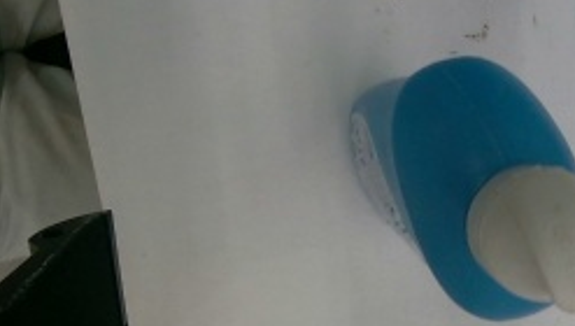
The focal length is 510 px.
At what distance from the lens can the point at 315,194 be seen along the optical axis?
31.1 cm

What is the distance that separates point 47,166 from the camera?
0.439 m

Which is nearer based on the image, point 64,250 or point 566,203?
point 64,250

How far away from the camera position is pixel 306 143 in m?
0.310

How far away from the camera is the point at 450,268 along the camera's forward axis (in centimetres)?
14.7

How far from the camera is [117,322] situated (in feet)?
0.324

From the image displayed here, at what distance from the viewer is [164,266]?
0.316m

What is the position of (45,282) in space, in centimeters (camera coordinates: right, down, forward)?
(-3.6, 1.8, 7.4)

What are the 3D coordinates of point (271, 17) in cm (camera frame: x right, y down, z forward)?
(-0.9, -8.5, 30.5)

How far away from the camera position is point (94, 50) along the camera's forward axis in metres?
0.309

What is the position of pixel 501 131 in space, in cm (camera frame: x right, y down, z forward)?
(6.0, -0.9, 14.0)

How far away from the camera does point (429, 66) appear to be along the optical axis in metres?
0.163

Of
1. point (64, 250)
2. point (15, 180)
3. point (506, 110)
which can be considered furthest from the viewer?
point (15, 180)

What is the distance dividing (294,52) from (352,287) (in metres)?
0.149

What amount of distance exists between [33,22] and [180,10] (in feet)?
0.779

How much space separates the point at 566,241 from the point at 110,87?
0.268 meters

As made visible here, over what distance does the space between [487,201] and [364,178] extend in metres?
0.166

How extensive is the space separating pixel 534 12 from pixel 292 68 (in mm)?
147

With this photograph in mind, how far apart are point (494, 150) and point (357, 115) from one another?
0.131m

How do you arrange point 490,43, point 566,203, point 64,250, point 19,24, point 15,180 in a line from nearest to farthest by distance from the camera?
point 64,250
point 566,203
point 490,43
point 15,180
point 19,24

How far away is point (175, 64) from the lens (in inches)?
12.14

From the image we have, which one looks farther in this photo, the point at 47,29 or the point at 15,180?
the point at 47,29
